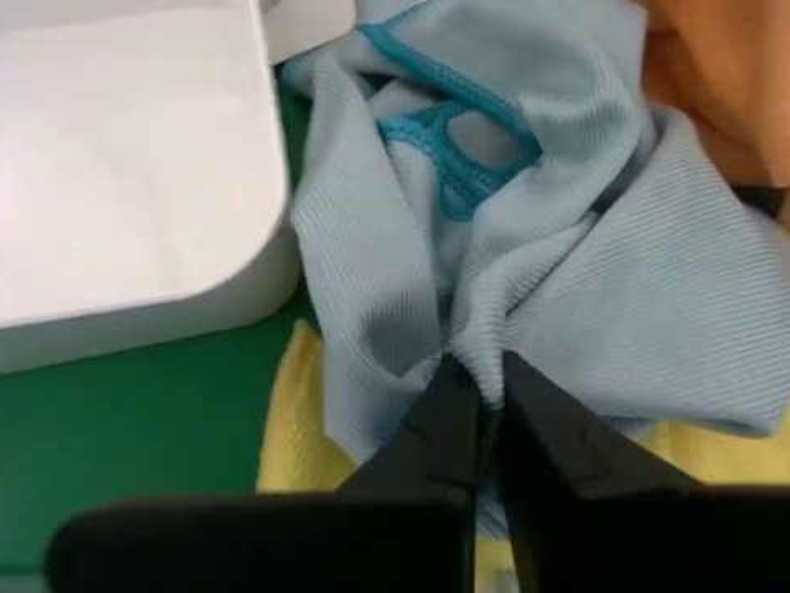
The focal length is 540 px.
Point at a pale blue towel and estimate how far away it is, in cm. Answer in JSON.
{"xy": [486, 129], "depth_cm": 16.9}
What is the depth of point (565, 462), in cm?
6.4
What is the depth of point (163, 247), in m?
0.182
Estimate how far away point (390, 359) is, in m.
0.122
